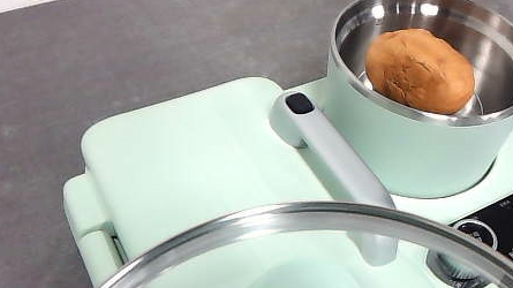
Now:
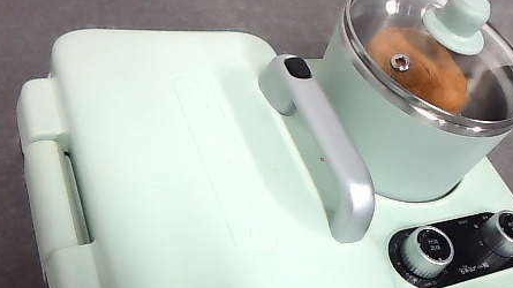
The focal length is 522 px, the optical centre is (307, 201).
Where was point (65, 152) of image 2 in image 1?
[112, 236]
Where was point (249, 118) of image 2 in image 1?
[267, 160]
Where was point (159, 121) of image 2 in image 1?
[186, 188]
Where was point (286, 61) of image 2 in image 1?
[287, 100]
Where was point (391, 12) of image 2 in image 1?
[380, 16]
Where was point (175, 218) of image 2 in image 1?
[217, 277]
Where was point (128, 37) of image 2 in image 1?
[144, 115]
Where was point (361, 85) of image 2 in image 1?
[364, 103]
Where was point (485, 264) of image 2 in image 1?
out of view
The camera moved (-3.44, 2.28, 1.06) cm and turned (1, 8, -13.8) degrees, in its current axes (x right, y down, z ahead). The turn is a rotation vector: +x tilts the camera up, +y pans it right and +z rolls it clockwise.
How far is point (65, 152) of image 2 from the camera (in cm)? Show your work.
Same point in image 1: (112, 236)
Lens distortion: small
With the camera's turn undone = (112, 236) rotated by (-1, -8, 13.8) degrees = (20, 188)
Shift in x = 20 - 65 = -45 px
Pixels from centre = 20 - 307 = -287 px
Depth = (focal length × move right - pixels from centre × move ahead) / shift = (522 × (-3.44) - (-287) × 1.06) / (-45) = (-1795.68 - (-304.22)) / (-45) = -1491.46 / (-45) = 33.1 cm
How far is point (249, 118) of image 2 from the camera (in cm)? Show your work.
Same point in image 1: (267, 160)
Lens distortion: small
With the camera's turn undone = (267, 160) rotated by (-1, -8, 13.8) degrees = (203, 151)
Shift in x = 203 - 249 = -46 px
Pixels from centre = 203 - 307 = -104 px
Depth = (focal length × move right - pixels from centre × move ahead) / shift = (522 × (-3.44) - (-104) × 1.06) / (-46) = (-1795.68 - (-110.24)) / (-46) = -1685.44 / (-46) = 36.6 cm
